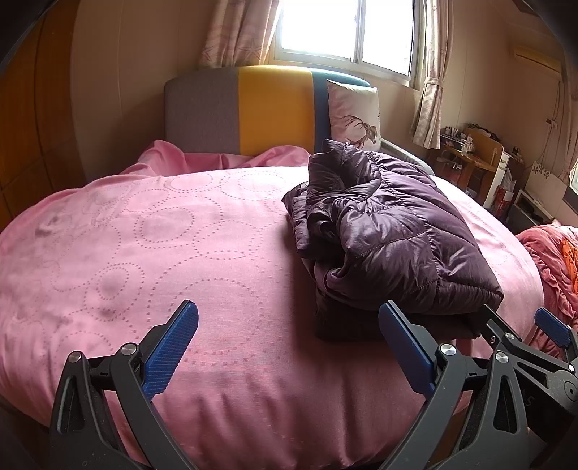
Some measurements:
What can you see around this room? I can see a bed with a pink cover, a dark puffy jacket, a pillow, a padded headboard, a window with curtains, a cluttered wooden desk or table, and black gripper parts.
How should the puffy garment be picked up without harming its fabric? Gently grip a thick fold and lift slowly.
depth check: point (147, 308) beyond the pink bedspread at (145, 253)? no
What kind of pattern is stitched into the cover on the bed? It has dotted-looking circles and curving lines stitched into it.
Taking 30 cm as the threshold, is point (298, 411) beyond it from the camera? no
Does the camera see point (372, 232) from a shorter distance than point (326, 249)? yes
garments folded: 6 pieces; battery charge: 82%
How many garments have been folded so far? So far, 6 pieces have been folded.
